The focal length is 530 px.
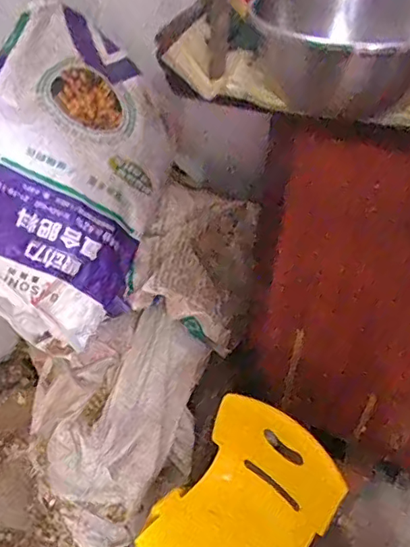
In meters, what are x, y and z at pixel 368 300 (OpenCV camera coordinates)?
(0.346, 0.058, 1.123)

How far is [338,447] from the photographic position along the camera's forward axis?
4.545 feet

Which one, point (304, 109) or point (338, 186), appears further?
point (338, 186)

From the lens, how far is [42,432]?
122.8 centimetres

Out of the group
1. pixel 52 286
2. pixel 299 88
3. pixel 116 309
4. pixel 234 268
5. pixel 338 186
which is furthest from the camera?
pixel 234 268

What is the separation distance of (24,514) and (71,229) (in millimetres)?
678

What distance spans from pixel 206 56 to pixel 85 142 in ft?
1.284

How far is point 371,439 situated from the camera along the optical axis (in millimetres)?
1364

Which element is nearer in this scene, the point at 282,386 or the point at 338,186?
the point at 338,186

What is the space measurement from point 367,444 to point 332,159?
0.830 metres

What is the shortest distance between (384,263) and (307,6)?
46.2 cm

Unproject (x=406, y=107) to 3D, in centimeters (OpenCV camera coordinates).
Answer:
(27.9, -22.8, 76.2)

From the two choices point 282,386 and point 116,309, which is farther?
point 282,386

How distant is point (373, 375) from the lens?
1.253 metres

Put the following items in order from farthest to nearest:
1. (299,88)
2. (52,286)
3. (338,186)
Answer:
(52,286), (338,186), (299,88)

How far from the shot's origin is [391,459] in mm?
1351

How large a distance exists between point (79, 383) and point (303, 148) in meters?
0.750

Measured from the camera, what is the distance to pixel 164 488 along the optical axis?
1216mm

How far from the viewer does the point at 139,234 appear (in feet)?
3.969

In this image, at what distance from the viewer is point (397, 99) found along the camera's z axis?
2.464ft

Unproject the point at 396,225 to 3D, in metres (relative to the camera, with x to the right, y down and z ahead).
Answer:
(0.335, -0.082, 0.939)

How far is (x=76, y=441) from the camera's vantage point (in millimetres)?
1198

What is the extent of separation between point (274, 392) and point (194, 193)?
0.555 meters
